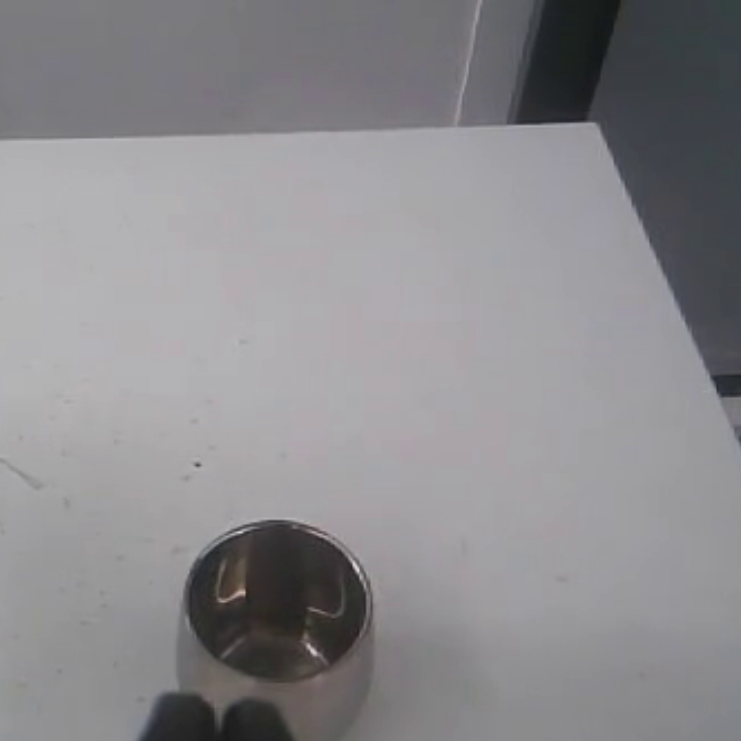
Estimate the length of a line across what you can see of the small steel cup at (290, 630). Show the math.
Physical span ~ 7.4 cm
Endpoints: (185, 581), (371, 668)
Span in pixels = sqrt((371 - 185)**2 + (668 - 581)**2) = 205 px
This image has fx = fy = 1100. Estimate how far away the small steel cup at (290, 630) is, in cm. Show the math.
Distance = focal length * physical span / span in pixels = 1100 * 7.4 / 205 = 39.7 cm
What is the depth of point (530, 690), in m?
0.444
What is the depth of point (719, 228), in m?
0.976
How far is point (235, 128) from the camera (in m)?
0.818
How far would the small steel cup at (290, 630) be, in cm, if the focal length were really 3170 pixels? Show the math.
Distance = focal length * physical span / span in pixels = 3170 * 7.4 / 205 = 114.4 cm
